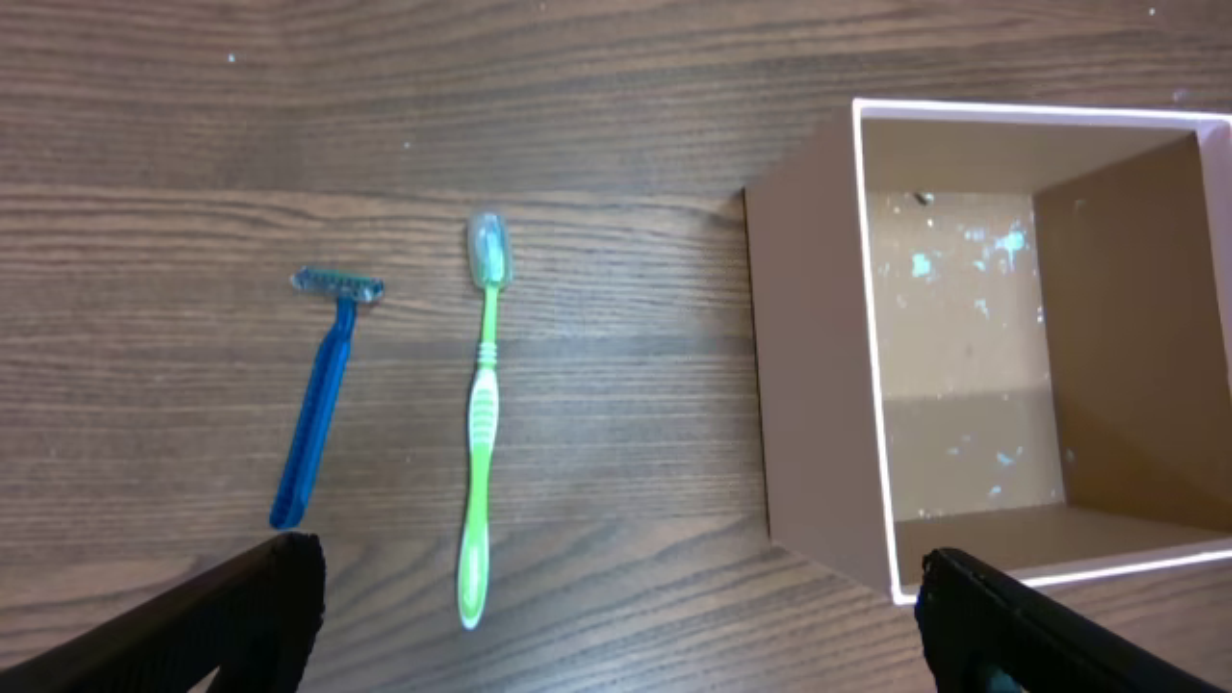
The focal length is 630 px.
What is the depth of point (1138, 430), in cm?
31.0
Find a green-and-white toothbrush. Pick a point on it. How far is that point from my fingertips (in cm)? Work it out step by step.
Where the fingertips would meet: at (611, 569), depth ≈ 9.5 cm
Green-and-white toothbrush: at (486, 231), depth ≈ 28.1 cm
Ahead = object depth − fingertip depth = 28.1 − 9.5 = 18.6 cm
Right of the fingertips ≈ -5.8 cm
Down from the fingertips ≈ -8.6 cm
Total distance = √(ahead² + right² + down²) = √(18.6² + (-5.8)² + (-8.6)²) = 21.3 cm
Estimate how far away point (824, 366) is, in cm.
25.5
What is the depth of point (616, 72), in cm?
32.2
